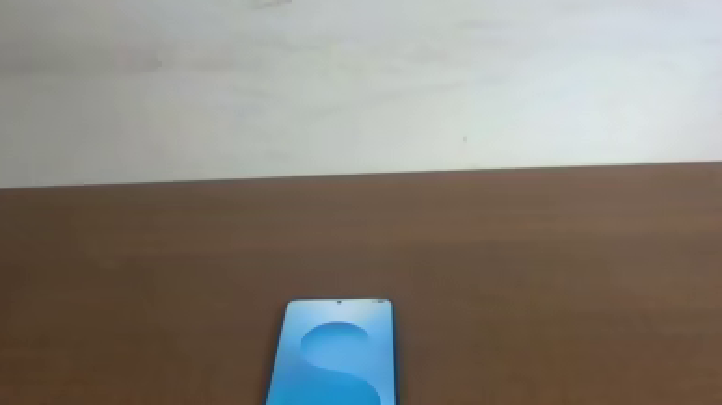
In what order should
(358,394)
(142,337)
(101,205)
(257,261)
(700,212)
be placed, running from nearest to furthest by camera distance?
(358,394) < (142,337) < (257,261) < (700,212) < (101,205)

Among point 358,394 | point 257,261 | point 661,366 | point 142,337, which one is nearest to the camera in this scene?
point 358,394

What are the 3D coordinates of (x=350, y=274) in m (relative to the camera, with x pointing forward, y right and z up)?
(0.466, -0.008, -0.056)

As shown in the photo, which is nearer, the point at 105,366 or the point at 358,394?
the point at 358,394

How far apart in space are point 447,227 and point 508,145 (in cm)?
14.8

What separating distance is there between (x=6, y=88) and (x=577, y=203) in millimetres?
556

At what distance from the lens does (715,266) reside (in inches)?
18.32

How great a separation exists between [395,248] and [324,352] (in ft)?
0.489

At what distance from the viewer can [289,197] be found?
1.955ft

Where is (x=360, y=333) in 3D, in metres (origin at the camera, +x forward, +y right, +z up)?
(0.389, -0.001, -0.086)

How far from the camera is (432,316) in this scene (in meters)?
0.416

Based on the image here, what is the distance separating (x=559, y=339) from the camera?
0.389 meters

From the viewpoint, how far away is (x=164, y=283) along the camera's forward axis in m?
0.460

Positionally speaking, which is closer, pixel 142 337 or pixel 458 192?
pixel 142 337

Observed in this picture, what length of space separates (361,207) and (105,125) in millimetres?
270

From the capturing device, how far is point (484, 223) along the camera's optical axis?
1.766ft

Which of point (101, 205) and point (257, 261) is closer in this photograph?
point (257, 261)

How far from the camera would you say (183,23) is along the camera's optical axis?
568 mm

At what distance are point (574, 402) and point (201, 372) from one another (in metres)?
0.223

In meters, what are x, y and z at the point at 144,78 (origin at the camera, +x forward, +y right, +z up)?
(0.588, -0.208, 0.118)

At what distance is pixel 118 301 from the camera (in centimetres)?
43.8

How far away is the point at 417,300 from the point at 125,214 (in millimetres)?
303

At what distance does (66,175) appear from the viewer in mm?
627
